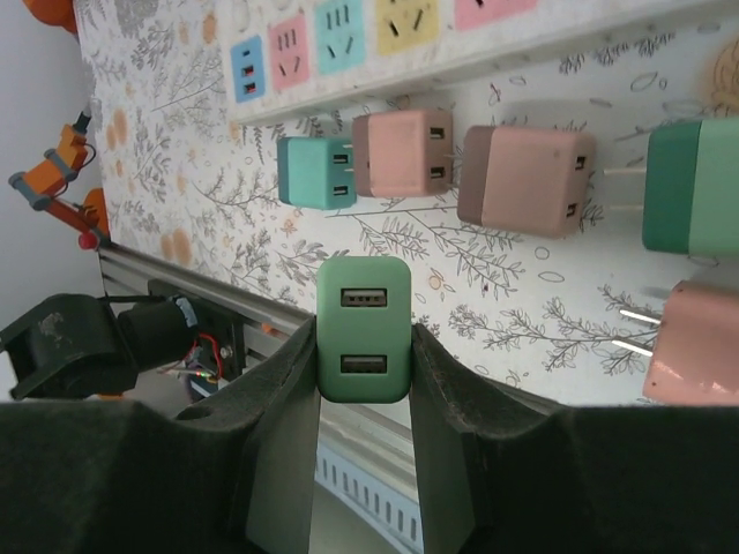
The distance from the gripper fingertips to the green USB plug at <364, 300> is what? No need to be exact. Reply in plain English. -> Measured at the fingertips, my distance to the green USB plug at <364, 300> is 3 cm.
